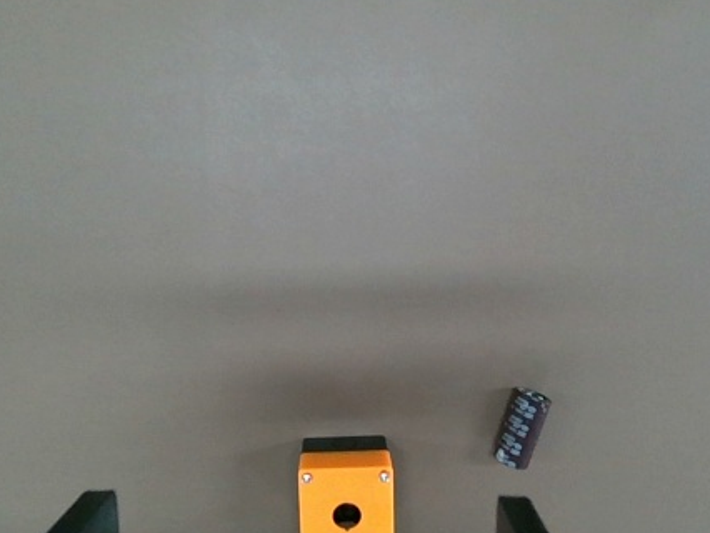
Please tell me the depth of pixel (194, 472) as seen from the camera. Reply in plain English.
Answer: From where the picture was taken, pixel (194, 472) is about 54.4 centimeters away.
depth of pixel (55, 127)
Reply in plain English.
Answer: Relative to the camera, pixel (55, 127) sits at a depth of 50.2 centimeters.
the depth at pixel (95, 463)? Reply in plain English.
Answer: Pixel (95, 463) has a depth from the camera of 54.0 centimeters.
